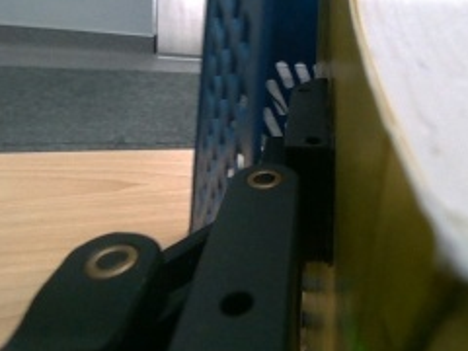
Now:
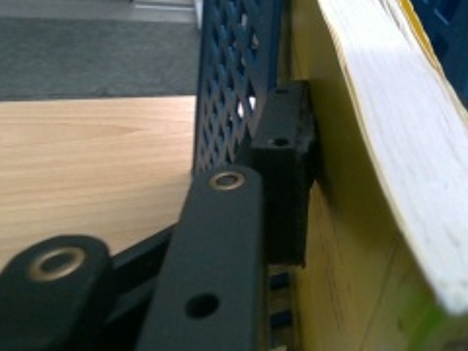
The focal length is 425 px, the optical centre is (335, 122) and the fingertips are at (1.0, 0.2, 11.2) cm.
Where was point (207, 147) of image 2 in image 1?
[201, 208]
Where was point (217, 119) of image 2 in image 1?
[215, 170]
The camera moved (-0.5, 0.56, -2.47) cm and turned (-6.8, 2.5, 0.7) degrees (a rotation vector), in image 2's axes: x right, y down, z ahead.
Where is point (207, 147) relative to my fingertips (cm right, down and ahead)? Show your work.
Match in image 1: (201, 208)
Lens distortion: small
Corrected for the turn = (201, 208) rotated by (6.8, -2.5, -0.7) degrees = (184, 159)
Parallax in x = 184 − 207 = -23 px
Pixels from centre = 184 − 335 = -151 px
Depth = (focal length × move right − pixels from centre × move ahead) / parallax = (425 × (-0.5) − (-151) × (-2.47)) / (-23) = (-212.5 − 372.97) / (-23) = -585.47 / (-23) = 25.5 cm
Right of the camera = (x − centre x) × depth / focal length = (207 − 335) × 25.5 / 425 = -7.7 cm
Down from the camera = (y − centre y) × depth / focal length = (147 − 122) × 25.5 / 425 = 1.5 cm
Offset = (right, down, depth) − fingertips = (-7.7, 1.5, 25.5) − (1.0, 0.2, 11.2) = (-8.7, 1.3, 14.3) cm
Between the fingers? no
